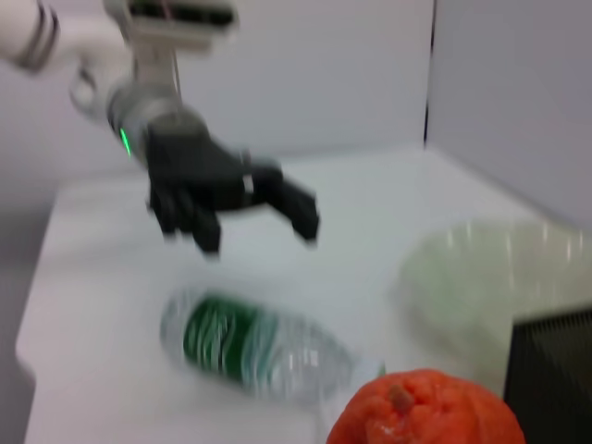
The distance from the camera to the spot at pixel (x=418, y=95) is 92 cm.
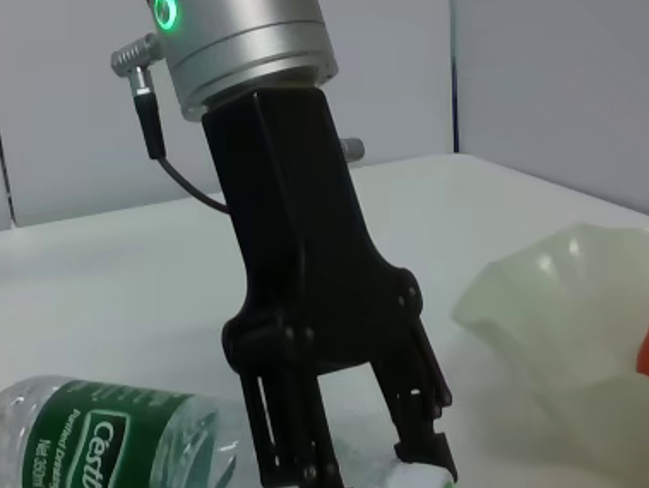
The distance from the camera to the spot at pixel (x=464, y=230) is 74 cm.
